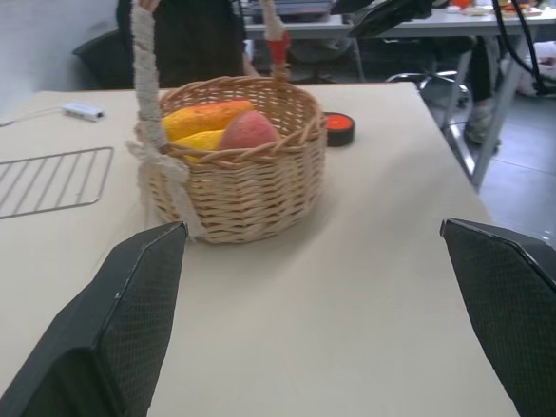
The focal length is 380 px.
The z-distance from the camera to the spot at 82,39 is 87 centimetres.
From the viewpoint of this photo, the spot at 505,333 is 8 centimetres away.
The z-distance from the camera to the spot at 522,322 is 7 centimetres.
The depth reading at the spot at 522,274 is 7 centimetres.
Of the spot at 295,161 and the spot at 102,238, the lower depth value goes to the spot at 295,161.
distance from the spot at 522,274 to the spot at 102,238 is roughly 40 centimetres
